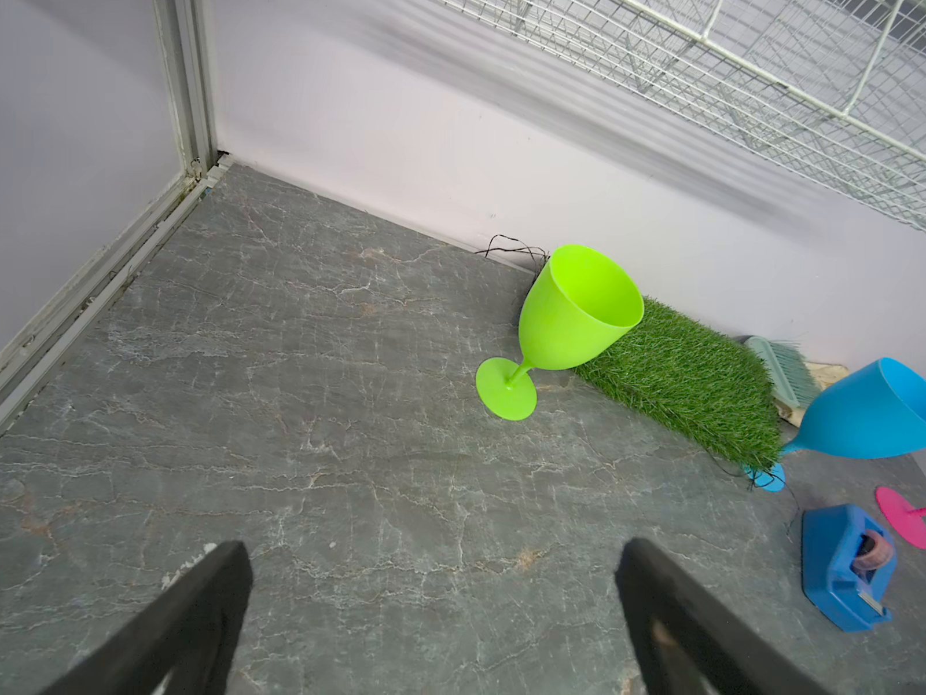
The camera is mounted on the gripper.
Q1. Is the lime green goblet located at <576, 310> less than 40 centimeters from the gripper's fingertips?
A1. yes

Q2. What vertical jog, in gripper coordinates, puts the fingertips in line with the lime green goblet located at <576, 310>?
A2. down by 2.2 centimeters

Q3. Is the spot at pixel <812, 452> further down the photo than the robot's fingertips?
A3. no

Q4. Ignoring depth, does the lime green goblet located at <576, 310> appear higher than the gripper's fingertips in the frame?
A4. yes

